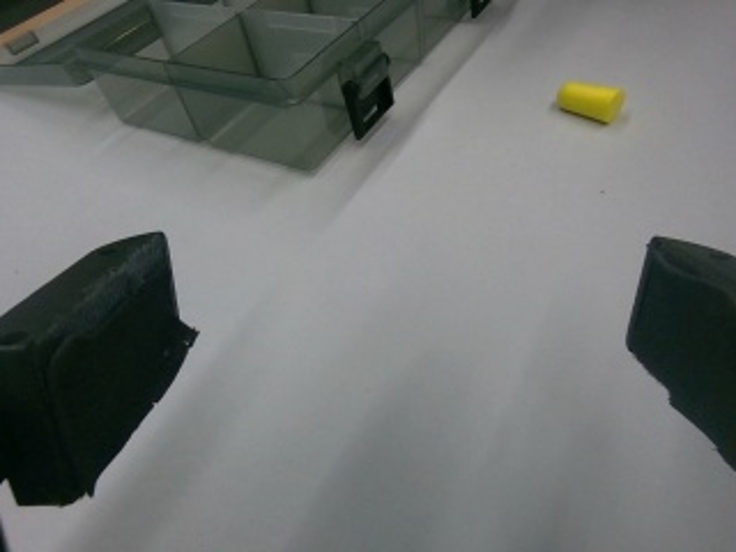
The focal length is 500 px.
Looking at this photo, what's the depth of the point at <511, 244>? In centimeters, please. 16.4
How far is the point at <254, 215> from me, looking through this camera? In centimeters, please. 19.2
What's the z-distance of the point at <608, 327> from the camera? In centimeters, please. 13.9
